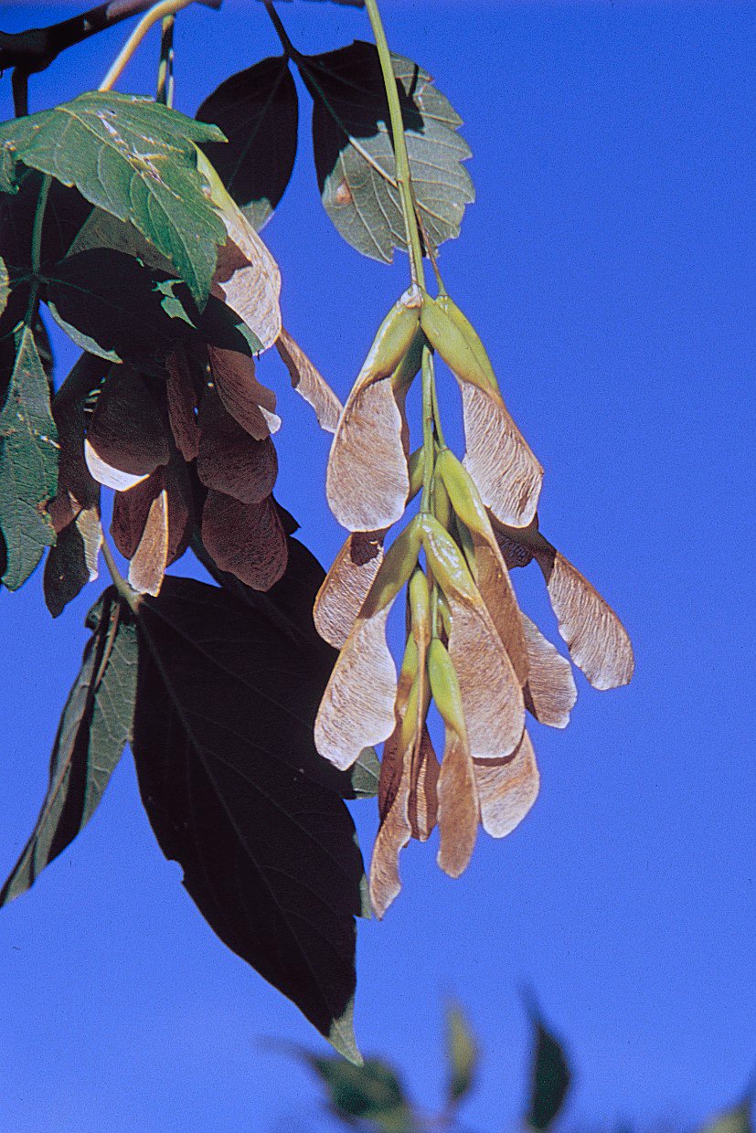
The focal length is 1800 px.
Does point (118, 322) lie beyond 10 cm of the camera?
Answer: Yes.
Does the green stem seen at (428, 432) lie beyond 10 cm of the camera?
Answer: Yes.
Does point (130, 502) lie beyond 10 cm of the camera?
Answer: Yes.
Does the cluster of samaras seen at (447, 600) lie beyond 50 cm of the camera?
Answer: No.
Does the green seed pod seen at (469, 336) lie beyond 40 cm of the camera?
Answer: No.
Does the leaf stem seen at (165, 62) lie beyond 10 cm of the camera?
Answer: Yes.
